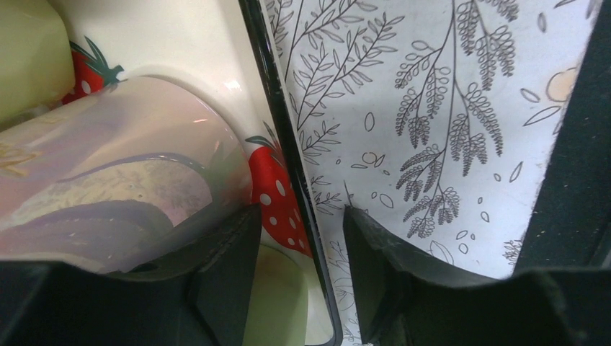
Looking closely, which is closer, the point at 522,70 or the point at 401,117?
the point at 522,70

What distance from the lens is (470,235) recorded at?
0.449 feet

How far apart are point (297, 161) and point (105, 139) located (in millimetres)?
72

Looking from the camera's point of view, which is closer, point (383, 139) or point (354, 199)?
point (383, 139)

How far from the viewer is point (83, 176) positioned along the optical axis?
0.090 metres

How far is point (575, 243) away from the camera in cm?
13.9

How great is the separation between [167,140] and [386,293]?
0.295ft

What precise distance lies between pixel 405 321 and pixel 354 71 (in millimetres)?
82

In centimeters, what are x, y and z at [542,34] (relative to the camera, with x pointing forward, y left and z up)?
(8.8, -6.7, 4.1)

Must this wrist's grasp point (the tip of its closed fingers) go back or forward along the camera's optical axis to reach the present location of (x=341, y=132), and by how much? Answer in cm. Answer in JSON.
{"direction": "back", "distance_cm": 2.1}

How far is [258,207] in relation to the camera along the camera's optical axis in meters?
0.142

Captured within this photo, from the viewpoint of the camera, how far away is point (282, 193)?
0.507 feet

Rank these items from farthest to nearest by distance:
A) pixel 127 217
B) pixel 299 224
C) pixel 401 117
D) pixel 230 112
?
pixel 299 224, pixel 230 112, pixel 401 117, pixel 127 217

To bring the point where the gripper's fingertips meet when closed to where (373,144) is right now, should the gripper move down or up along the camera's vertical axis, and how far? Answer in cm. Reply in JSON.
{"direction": "up", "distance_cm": 3.2}

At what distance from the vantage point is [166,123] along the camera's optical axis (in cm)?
11.7

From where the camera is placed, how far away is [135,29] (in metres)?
0.130

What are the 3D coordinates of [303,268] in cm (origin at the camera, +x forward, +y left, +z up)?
(18.5, 0.2, -5.5)

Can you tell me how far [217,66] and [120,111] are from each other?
0.135 feet

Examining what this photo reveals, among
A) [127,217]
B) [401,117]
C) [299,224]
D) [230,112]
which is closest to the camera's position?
[127,217]

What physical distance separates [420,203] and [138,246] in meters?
0.110

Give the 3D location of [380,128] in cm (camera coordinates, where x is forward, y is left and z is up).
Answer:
(12.1, -2.9, 1.9)

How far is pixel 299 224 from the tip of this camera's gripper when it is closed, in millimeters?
14

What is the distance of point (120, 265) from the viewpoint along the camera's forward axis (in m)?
0.088

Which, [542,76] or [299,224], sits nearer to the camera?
[542,76]

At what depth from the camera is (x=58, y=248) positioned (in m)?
0.078

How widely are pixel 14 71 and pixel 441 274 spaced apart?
15.9cm

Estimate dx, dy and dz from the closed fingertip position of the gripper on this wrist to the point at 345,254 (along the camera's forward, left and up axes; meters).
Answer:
(0.023, -0.024, -0.025)
